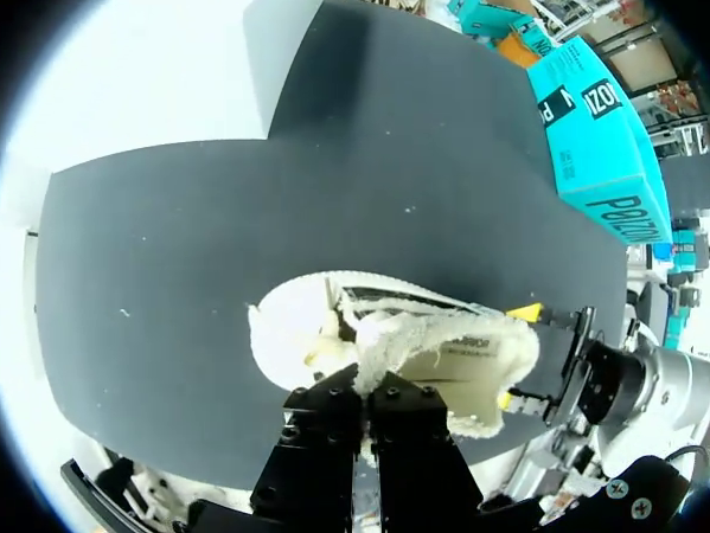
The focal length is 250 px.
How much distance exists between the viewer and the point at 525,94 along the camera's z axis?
0.898 feet

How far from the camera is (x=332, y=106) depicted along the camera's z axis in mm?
210

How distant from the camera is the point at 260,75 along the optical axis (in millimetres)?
121

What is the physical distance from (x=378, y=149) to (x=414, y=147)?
0.038 m

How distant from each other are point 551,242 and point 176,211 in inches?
17.24

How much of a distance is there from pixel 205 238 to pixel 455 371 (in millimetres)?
232

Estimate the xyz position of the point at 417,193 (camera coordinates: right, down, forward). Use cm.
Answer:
(5.9, -6.9, 22.5)

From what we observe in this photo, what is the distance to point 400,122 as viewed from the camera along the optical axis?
0.224 meters

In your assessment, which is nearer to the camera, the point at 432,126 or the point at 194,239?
the point at 194,239

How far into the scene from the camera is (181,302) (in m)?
0.180

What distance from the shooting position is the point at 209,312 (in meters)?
0.185

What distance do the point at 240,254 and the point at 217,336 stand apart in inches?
2.91

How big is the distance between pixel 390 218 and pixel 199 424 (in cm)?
27.6

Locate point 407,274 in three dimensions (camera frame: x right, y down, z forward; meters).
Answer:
(0.046, 0.007, 0.220)

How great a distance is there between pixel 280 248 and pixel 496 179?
24.5 centimetres

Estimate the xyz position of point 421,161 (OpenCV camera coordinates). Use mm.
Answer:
(65, -104, 227)

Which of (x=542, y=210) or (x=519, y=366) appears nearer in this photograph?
(x=519, y=366)

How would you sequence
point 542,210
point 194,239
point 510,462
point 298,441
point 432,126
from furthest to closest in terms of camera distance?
point 510,462
point 542,210
point 432,126
point 194,239
point 298,441

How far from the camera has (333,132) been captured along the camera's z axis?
21.0cm

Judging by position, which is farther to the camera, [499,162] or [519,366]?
[499,162]

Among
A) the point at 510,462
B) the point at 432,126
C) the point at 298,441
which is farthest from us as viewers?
the point at 510,462

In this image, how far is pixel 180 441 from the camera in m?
0.169

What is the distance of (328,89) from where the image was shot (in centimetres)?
21.0
